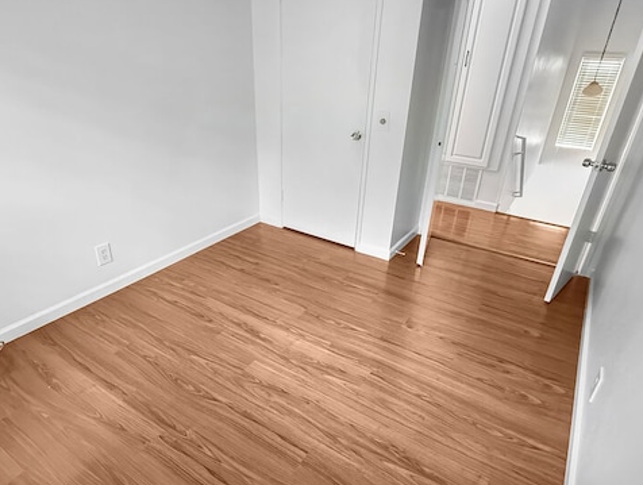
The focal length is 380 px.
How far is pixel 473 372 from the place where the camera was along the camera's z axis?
1.96 metres

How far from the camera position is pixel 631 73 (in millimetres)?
2101

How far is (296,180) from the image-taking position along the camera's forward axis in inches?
130

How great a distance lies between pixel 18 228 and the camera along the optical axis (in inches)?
75.9

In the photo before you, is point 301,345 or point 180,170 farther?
point 180,170

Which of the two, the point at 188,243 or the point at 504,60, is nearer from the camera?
the point at 188,243

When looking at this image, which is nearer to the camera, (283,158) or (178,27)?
(178,27)

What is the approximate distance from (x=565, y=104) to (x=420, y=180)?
10.6 feet

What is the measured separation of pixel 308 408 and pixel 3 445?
1.26 meters

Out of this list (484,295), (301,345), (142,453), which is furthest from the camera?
(484,295)

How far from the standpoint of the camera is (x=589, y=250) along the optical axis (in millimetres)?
2847

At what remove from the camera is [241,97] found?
10.1 feet

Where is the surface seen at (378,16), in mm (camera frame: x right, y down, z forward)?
(366, -1445, 2533)

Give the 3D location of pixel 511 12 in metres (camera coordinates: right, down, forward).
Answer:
(1.70, -2.05, 3.57)

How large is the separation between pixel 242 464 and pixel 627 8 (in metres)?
6.01

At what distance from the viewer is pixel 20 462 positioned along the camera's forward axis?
1.39 m

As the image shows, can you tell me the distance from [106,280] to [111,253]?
18 cm

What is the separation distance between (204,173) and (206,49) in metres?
0.85

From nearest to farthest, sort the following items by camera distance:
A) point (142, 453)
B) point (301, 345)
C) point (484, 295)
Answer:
1. point (142, 453)
2. point (301, 345)
3. point (484, 295)

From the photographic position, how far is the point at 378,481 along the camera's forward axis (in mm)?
1406

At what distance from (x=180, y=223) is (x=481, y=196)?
3195 mm

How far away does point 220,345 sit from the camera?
206cm

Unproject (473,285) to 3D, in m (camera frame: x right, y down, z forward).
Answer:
(1.10, 0.32, 2.76)
